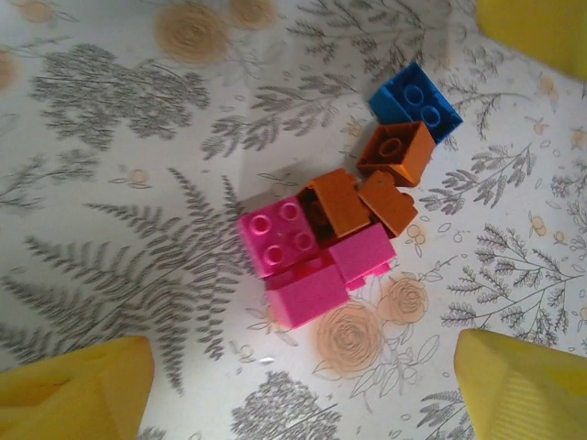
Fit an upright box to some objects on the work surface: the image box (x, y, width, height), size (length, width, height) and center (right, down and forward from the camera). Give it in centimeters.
1. pink toy brick: [265, 252, 84, 76], [3.3, 2.5, 3.2], [0.3, 3.5, 17.8] cm
2. orange toy brick: [298, 169, 73, 74], [3.1, 2.4, 3.1], [1.9, -0.5, 19.0] cm
3. orange toy brick: [357, 122, 79, 65], [3.4, 3.0, 3.6], [5.7, -3.6, 20.5] cm

